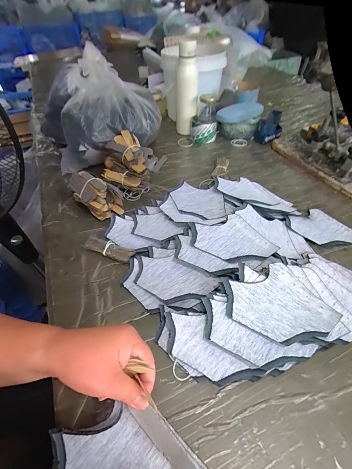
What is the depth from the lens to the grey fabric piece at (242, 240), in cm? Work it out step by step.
Edge pixels: (195, 246), (270, 241)
Physical size across the line of sight ≈ 12.7 cm
Size in the image = sqrt((270 - 195)^2 + (246 - 241)^2) = 75 px
Focal length ≈ 240 px
Distance = focal length * physical size / size in the image = 240 * 12.7 / 75 = 40.6 cm
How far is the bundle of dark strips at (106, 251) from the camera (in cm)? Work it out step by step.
Edge pixels: (86, 240), (130, 257)
Physical size across the line of sight ≈ 8.6 cm
Size in the image = sqrt((130 - 86)^2 + (257 - 240)^2) = 47 px
Distance = focal length * physical size / size in the image = 240 * 8.6 / 47 = 43.9 cm
